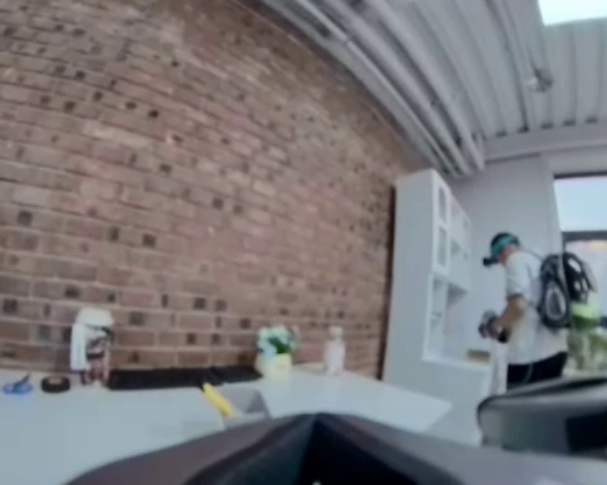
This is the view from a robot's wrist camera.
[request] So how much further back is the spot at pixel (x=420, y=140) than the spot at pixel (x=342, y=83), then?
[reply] roughly 0.65m
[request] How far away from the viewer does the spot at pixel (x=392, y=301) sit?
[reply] roughly 1.39m
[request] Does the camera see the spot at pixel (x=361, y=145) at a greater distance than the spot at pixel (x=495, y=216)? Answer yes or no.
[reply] no
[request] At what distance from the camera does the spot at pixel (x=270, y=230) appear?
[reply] roughly 0.97m
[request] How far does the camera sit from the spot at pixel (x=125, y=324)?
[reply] roughly 0.59m
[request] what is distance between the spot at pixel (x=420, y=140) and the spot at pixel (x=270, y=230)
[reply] roughly 1.85m
